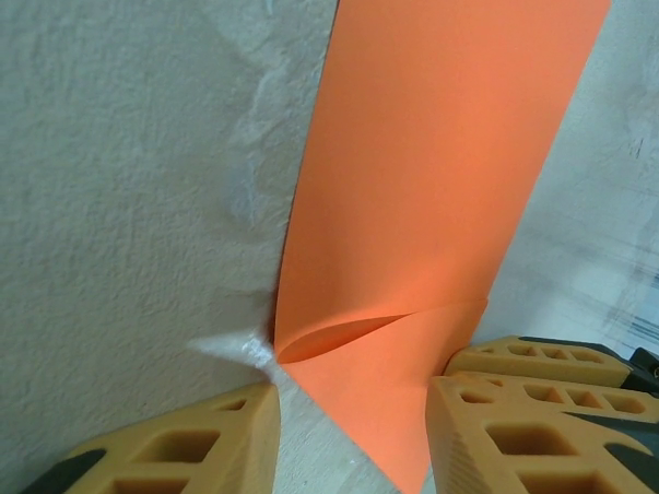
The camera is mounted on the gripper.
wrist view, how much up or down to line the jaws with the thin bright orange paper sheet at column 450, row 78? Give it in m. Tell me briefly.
It's 0.063 metres up.
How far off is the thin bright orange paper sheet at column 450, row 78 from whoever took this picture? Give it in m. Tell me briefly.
Approximately 0.096 metres.
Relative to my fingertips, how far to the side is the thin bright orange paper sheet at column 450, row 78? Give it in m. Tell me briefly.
Around 0.023 metres to the right.
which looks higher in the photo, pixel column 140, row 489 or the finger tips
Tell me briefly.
The finger tips are higher in the photo.
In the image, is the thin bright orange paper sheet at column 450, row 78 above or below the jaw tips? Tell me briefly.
The thin bright orange paper sheet at column 450, row 78 appears above the jaw tips in the image.
